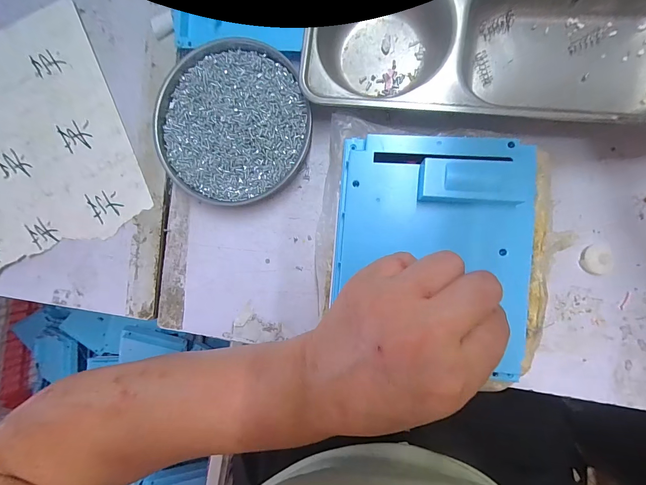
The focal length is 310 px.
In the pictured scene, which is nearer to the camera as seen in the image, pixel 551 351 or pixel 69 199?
pixel 551 351

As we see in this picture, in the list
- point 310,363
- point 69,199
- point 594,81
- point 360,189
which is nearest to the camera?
point 310,363

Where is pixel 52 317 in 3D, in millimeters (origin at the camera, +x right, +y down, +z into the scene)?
(-752, 208, 873)

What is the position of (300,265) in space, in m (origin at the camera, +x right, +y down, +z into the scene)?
(-0.020, 0.021, 0.280)

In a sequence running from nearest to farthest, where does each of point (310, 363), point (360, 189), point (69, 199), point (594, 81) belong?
point (310, 363), point (360, 189), point (594, 81), point (69, 199)

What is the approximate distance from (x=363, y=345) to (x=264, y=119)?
21.0 cm

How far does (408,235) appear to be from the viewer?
0.675 feet

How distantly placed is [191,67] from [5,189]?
0.228 metres

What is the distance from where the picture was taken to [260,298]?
28.5cm

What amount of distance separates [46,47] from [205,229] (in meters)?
0.233

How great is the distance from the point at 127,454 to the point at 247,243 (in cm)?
16.7

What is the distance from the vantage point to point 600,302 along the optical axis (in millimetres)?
243

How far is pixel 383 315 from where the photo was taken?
151 mm

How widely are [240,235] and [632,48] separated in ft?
1.119

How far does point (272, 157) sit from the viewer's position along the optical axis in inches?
10.67

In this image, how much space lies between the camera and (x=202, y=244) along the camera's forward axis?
294 millimetres

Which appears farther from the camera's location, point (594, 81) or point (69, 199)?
point (69, 199)

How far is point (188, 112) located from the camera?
0.917ft

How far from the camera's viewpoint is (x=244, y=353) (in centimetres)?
19.0

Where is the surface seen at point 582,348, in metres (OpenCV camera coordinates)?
(0.203, 0.083, 0.246)

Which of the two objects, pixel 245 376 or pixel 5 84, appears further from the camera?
pixel 5 84

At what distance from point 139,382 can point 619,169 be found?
37.7cm

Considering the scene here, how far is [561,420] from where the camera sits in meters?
0.340
